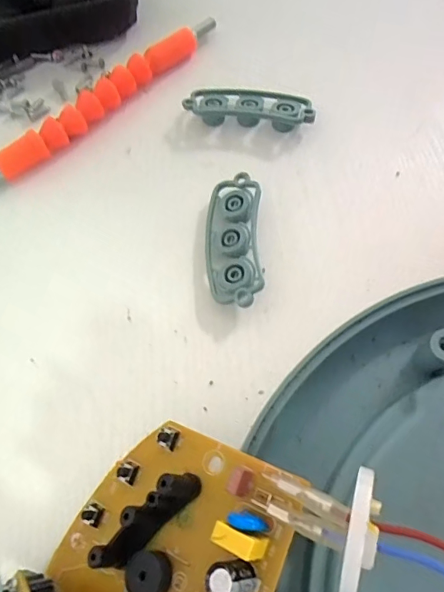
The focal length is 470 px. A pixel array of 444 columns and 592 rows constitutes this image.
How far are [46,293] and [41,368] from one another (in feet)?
0.123

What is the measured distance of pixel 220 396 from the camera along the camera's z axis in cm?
20.5

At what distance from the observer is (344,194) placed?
9.98 inches

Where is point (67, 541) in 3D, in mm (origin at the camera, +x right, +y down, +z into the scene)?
(-57, 91, 171)

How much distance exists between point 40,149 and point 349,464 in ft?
0.714

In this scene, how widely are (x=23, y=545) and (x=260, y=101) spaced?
24.5 centimetres

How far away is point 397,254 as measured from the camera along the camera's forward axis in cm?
23.6

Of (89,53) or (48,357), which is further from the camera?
(89,53)

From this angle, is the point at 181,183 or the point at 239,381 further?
the point at 181,183

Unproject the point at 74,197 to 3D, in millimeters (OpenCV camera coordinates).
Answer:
(-78, -52, 250)

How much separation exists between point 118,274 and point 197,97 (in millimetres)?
115

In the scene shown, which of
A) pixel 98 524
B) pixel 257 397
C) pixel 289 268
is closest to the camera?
pixel 98 524

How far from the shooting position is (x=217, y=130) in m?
0.271

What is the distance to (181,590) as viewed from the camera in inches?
5.71

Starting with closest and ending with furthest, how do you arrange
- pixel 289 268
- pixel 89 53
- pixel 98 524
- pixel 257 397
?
pixel 98 524
pixel 257 397
pixel 289 268
pixel 89 53

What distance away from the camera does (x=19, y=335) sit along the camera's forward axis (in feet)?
0.712

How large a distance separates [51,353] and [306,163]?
166 millimetres

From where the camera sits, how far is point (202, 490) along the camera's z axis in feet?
0.508

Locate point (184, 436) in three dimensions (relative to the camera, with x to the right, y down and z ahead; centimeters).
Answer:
(-1.3, 5.0, 16.6)

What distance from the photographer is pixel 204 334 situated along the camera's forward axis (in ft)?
0.715

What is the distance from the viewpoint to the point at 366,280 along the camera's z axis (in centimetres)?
22.9

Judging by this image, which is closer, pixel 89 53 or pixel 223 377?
pixel 223 377

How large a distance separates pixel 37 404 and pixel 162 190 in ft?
0.414
